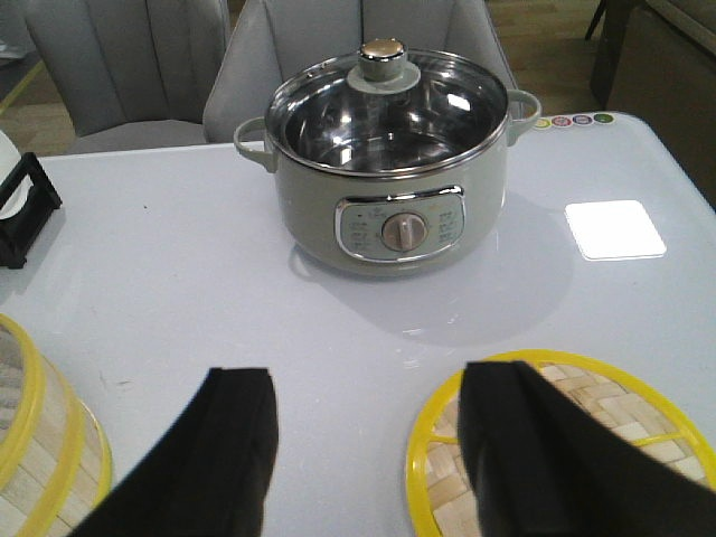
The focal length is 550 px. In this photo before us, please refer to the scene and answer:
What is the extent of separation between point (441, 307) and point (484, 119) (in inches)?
7.33

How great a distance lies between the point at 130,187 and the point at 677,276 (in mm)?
645

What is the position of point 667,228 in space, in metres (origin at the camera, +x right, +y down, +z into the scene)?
(0.334, -0.029, 0.593)

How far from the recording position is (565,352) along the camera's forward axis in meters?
0.470

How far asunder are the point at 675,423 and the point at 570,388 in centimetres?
7.6

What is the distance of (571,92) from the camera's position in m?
2.354

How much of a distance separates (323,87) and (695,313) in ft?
1.366

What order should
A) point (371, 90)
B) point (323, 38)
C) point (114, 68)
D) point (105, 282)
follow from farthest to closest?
point (114, 68), point (323, 38), point (105, 282), point (371, 90)

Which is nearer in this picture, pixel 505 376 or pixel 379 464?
pixel 505 376

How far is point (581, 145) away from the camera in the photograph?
715mm

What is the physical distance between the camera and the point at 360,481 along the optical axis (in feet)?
1.381

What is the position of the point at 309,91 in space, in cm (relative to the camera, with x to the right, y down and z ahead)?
(-4.6, -16.9, 56.8)

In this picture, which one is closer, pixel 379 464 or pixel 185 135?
pixel 379 464

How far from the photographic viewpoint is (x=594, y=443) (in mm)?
80

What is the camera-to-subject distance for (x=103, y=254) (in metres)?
0.632

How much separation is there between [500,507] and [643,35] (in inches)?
63.65

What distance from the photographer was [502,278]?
1.839 feet

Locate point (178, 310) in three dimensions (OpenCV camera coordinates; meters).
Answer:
(-0.179, 0.056, 0.562)

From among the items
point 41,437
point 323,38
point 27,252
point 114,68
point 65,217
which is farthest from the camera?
point 114,68

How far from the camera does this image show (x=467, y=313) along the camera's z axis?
1.740 feet

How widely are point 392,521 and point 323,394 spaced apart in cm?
11.9

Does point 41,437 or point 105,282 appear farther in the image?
point 105,282

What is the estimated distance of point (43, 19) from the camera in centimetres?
123.4
